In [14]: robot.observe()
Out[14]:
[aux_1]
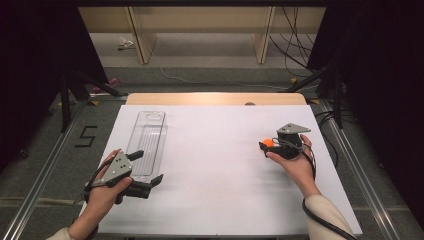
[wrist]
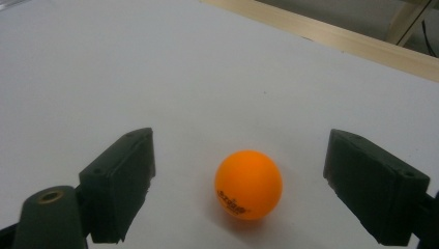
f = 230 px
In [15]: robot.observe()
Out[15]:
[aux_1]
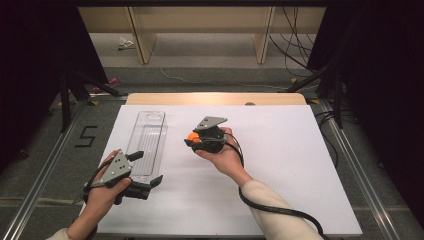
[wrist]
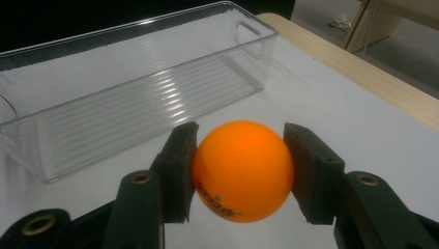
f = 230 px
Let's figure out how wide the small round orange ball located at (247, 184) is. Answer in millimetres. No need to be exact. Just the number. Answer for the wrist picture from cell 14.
38
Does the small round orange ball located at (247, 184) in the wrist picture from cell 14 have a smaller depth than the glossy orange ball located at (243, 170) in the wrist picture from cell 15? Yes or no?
no
